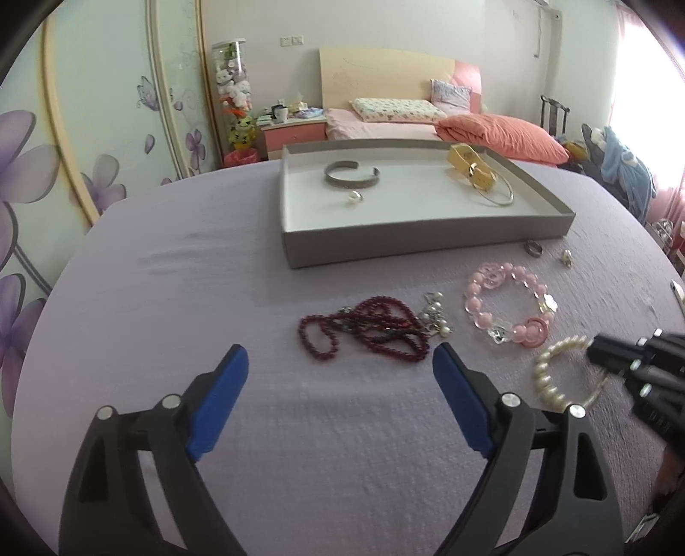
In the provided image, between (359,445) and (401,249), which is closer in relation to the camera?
(359,445)

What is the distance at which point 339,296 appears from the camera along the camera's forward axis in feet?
0.605

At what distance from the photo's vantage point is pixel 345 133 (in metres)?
1.382

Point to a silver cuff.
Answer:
[351,174]

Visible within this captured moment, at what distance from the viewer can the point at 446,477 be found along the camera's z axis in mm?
100

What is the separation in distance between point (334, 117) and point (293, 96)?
1.539 feet

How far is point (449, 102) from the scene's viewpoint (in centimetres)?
172.6

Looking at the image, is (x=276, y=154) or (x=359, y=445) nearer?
(x=359, y=445)

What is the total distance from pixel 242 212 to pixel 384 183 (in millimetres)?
168

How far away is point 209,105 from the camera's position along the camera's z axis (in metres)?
1.528

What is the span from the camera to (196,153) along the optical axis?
4.467 ft

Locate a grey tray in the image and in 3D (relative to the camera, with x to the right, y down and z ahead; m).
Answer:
[296, 250], at (-0.033, -0.021, 0.189)

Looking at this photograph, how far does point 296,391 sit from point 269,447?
0.036 m

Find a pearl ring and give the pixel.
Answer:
[355,196]

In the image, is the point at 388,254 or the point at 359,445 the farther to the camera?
the point at 388,254

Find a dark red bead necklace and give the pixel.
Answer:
[367,327]

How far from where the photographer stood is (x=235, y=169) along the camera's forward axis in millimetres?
352

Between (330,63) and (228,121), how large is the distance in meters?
0.913

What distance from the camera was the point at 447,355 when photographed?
9.8cm

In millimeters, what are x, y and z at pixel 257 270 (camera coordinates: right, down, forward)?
(-67, -7, 204)

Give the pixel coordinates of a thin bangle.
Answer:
[499,192]

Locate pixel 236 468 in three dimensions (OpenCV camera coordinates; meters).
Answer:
(-0.055, 0.100, 0.104)
